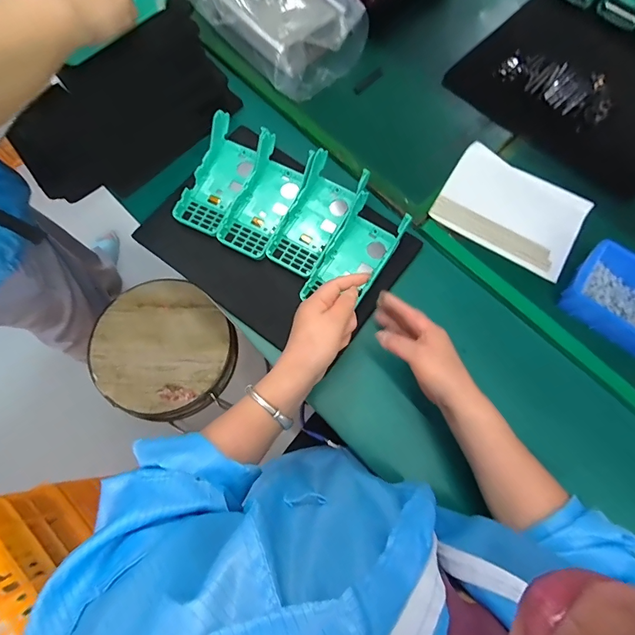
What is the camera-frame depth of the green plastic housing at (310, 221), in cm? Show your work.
Edge pixels: (327, 151), (266, 257)
True span parallel to the image plane ≈ 17.0 cm
Span in the image = sqrt((327 - 266)^2 + (257 - 151)^2) = 122 px
Focal length ≈ 390 px
Depth = focal length * true span / span in the image = 390 * 17.0 / 122 = 54.3 cm
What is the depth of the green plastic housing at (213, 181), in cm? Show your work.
Edge pixels: (227, 114), (179, 223)
True span parallel to the image plane ≈ 17.1 cm
Span in the image = sqrt((227 - 179)^2 + (223 - 114)^2) = 119 px
Depth = focal length * true span / span in the image = 390 * 17.1 / 119 = 56.0 cm
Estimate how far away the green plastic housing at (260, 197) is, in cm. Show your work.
Edge pixels: (286, 166), (235, 250)
True span parallel to the image plane ≈ 13.8 cm
Span in the image = sqrt((286 - 235)^2 + (250 - 166)^2) = 98 px
Depth = focal length * true span / span in the image = 390 * 13.8 / 98 = 54.9 cm
